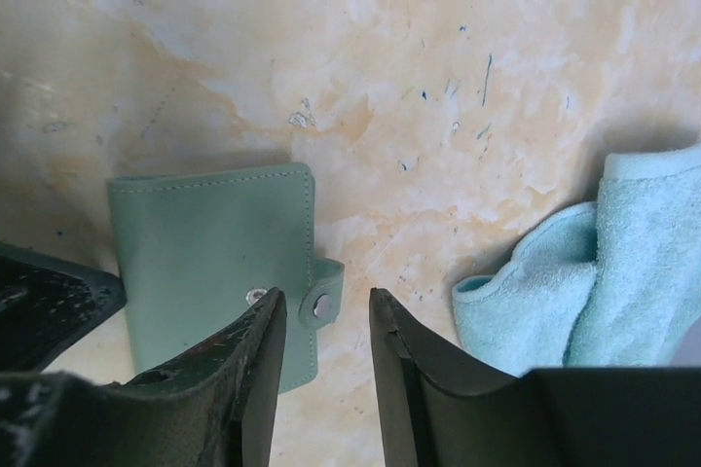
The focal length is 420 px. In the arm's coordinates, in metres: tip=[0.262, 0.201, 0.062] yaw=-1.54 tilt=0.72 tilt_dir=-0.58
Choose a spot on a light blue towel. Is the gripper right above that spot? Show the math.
Light blue towel: pixel (613, 276)
Going straight down, the gripper lands at: (295, 265)
Offset right in the image ~ 0.203 m
Offset up in the image ~ -0.036 m
Image right, in the arm's axes = (cos(yaw), sin(yaw)) = (cos(-1.54), sin(-1.54)) = (0.031, -1.000)
Image up, in the arm's axes = (-sin(yaw), cos(yaw)) = (1.000, 0.031)
Move = offset right * image right + offset up * image up = 0.203 * (0.031, -1.000) + (-0.036) * (1.000, 0.031) = (-0.030, -0.204) m
Goal = tip + move = (0.262, 0.201) + (-0.030, -0.204) = (0.232, -0.003) m
Distance to move = sqrt((-0.030)**2 + (-0.204)**2) = 0.206 m
Lined up (within 0.02 m)? 0.206 >= 0.02, so no
